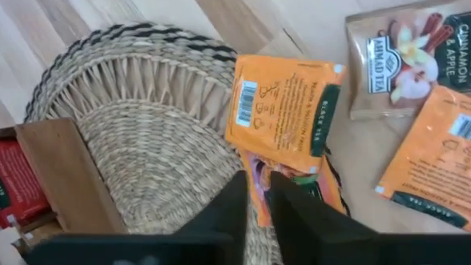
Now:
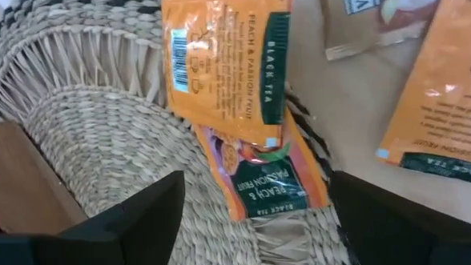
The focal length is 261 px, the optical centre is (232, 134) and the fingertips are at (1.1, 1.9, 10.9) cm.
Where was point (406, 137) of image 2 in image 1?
[397, 180]
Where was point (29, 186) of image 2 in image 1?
[76, 176]
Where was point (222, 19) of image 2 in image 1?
[289, 81]
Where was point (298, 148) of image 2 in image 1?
[325, 177]
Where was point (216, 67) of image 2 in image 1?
[279, 112]
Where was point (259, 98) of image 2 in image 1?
[310, 138]
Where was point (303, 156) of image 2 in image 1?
[329, 183]
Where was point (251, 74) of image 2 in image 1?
[306, 121]
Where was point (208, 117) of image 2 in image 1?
[262, 146]
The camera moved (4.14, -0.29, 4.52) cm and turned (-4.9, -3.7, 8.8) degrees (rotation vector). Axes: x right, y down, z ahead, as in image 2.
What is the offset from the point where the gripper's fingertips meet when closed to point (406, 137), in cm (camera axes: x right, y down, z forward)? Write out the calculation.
Same point in image 1: (397, 180)
Lens distortion: small
Corrected for the turn = (397, 180) rotated by (4.9, 3.7, -8.8) degrees = (424, 131)
Disparity in x = 424 - 406 = 18 px
Pixels from centre = 424 - 232 = 192 px
Depth = (focal length * move right - pixels from centre * move ahead) / disparity = (261 * 4.14 - 192 * 4.52) / 18 = (1080.54 - 867.84) / 18 = 212.7 / 18 = 11.8 cm
Right of the camera = (x - centre x) * depth / focal length = (406 - 232) * 11.8 / 261 = 7.9 cm
Down from the camera = (y - centre y) * depth / focal length = (137 - 134) * 11.8 / 261 = 0.1 cm
Offset = (right, down, depth) - fingertips = (7.9, 0.1, 11.8) - (1.1, 1.9, 10.9) = (6.8, -1.8, 0.9) cm
Between the fingers? no
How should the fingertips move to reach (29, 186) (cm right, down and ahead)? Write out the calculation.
Same point in image 1: (76, 176)
Lens distortion: small
Corrected for the turn = (76, 176) rotated by (4.9, 3.7, -8.8) degrees = (106, 173)
Disparity in x = 106 - 29 = 77 px
Pixels from centre = 106 - 232 = -126 px
Depth = (focal length * move right - pixels from centre * move ahead) / disparity = (261 * 4.14 - (-126) * 4.52) / 77 = (1080.54 - (-569.52)) / 77 = 1650.06 / 77 = 21.4 cm
Right of the camera ~ -17.0 cm
Down from the camera ~ 4.3 cm
Offset = (right, down, depth) - fingertips = (-17.0, 4.3, 21.4) - (1.1, 1.9, 10.9) = (-18.1, 2.4, 10.5) cm
Between the fingers? no
